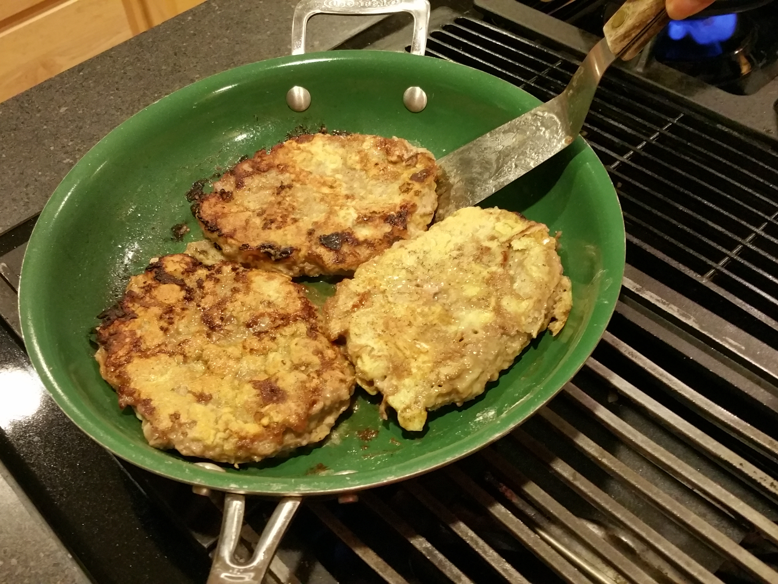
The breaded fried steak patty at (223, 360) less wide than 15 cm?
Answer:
yes
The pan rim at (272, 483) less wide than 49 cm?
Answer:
yes
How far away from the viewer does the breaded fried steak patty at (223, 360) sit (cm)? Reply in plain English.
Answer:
It's 46.6 cm away.
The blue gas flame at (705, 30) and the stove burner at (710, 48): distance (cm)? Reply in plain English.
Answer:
1.5 cm
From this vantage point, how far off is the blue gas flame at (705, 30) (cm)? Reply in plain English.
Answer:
I'd estimate 65.2 cm.
